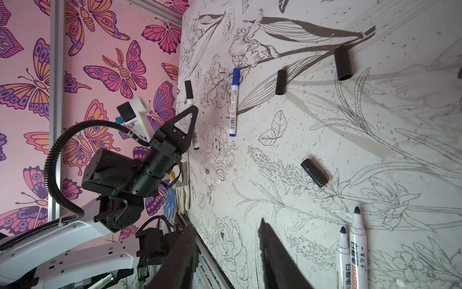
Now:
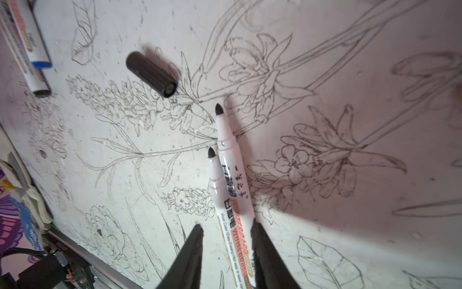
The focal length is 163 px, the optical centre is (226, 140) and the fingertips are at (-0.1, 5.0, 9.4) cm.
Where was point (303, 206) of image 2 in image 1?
out of view
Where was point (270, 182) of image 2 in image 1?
[386, 269]
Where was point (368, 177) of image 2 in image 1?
out of view
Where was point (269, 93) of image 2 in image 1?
[397, 216]
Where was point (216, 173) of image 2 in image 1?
[344, 244]
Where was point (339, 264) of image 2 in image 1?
out of view
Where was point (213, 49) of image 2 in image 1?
[360, 176]
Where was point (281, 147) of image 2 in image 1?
[400, 250]
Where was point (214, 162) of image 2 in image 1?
[344, 237]
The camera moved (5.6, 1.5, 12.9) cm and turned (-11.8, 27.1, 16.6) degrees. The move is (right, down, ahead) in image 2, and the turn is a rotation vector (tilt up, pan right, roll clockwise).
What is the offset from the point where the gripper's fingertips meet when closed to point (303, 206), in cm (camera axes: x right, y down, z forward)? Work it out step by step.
In image 1: out of view, so can't triangulate
Depth by eye ≈ 9.8 cm
Right of the camera ≈ 4.6 cm
Down from the camera ≈ 3.7 cm
Offset = (right, down, depth) - fingertips = (4.6, 3.7, 9.8) - (-0.1, 5.0, 9.4) = (4.7, -1.3, 0.4) cm
Would the fingertips close on that exact spot? maybe
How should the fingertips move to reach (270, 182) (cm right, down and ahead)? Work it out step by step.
In image 1: (386, 269)
Lens distortion: small
Corrected for the turn = (386, 269) rotated by (11.8, -27.1, -16.6) degrees = (285, 173)
Disparity in x = 285 - 270 = 15 px
Pixels from centre = 285 - 226 = 59 px
Depth = (focal length × move right - pixels from centre × move ahead) / disparity = (163 × 5.6 - 59 × 12.9) / 15 = (912.8 - 761.1) / 15 = 151.7 / 15 = 10.1 cm
Right of the camera ≈ 2.7 cm
Down from the camera ≈ 2.4 cm
Offset = (right, down, depth) - fingertips = (2.7, 2.4, 10.1) - (-0.1, 5.0, 9.4) = (2.8, -2.6, 0.7) cm
Would the fingertips close on that exact spot? no
